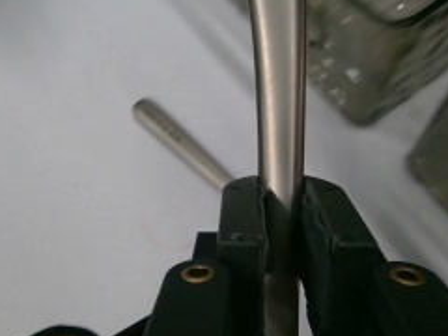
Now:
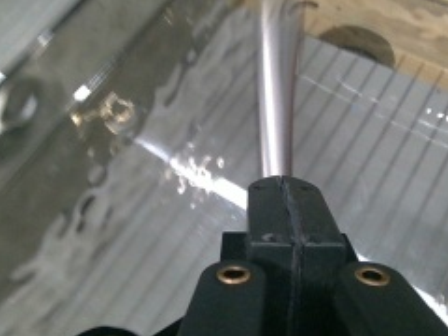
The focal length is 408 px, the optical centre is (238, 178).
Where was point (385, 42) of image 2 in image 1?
out of view
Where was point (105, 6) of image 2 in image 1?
out of view
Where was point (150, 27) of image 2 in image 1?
out of view
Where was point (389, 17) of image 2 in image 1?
out of view
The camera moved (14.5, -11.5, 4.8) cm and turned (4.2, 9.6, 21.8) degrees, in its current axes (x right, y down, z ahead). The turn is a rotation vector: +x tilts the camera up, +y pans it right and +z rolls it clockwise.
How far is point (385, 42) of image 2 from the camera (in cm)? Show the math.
Match in image 1: out of view, so can't triangulate
Depth by eye ≈ 20.6 cm
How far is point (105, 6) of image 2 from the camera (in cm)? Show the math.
Match in image 1: out of view, so can't triangulate
Depth by eye ≈ 14.7 cm
